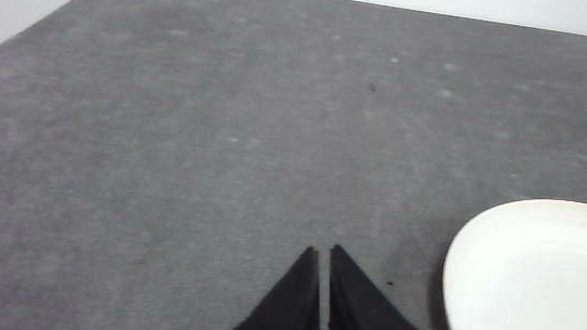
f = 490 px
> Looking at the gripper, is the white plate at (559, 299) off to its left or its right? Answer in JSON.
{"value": "right"}
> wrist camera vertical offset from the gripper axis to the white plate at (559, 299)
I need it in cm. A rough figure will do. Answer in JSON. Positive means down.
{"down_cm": 11}
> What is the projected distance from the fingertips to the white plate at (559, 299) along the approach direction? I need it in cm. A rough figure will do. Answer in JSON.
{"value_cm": 13}
